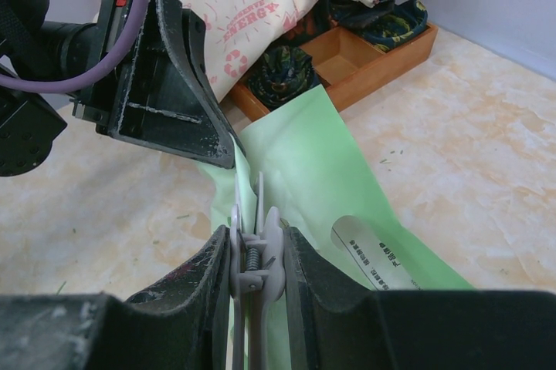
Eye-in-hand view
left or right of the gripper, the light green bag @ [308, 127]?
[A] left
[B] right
B
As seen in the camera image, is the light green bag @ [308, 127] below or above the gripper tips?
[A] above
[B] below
A
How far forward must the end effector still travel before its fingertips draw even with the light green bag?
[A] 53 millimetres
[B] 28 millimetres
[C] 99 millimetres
C
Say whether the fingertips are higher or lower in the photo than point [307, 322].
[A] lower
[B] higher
B
